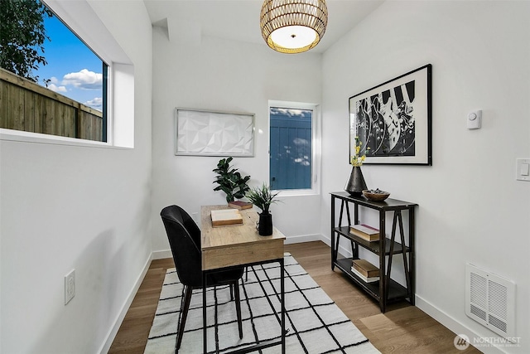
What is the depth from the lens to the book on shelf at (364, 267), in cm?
222.5
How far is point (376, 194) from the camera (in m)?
2.074
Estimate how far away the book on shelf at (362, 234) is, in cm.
224.2
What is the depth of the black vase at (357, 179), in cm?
234.6
